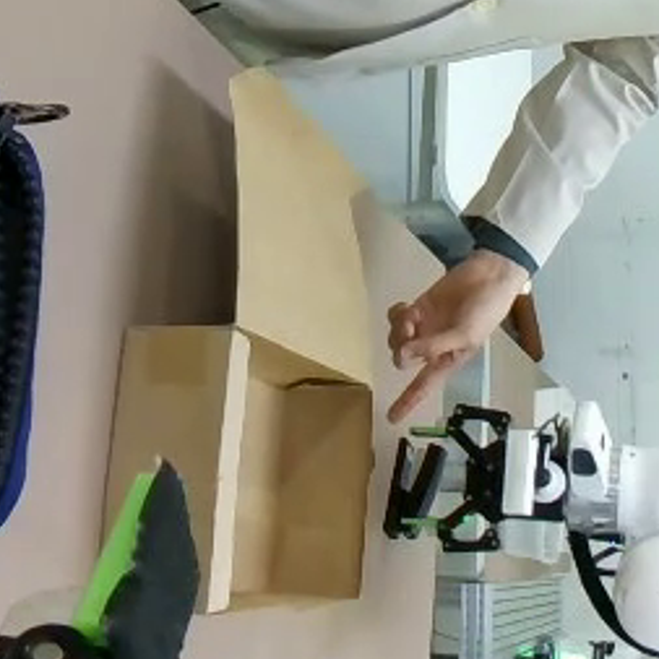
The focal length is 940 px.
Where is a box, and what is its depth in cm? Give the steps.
Location: (272, 483)
Edges: (229, 607), (270, 77)
Size in the image = sqrt((270 - 229)^2 + (607 - 77)^2) = 532 px
Actual size ≈ 41.1 cm
Distance = focal length * actual size / size in the image = 940 * 41.1 / 532 = 72.6 cm
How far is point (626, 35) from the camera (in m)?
0.810
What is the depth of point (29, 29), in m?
0.546
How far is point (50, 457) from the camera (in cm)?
53.2
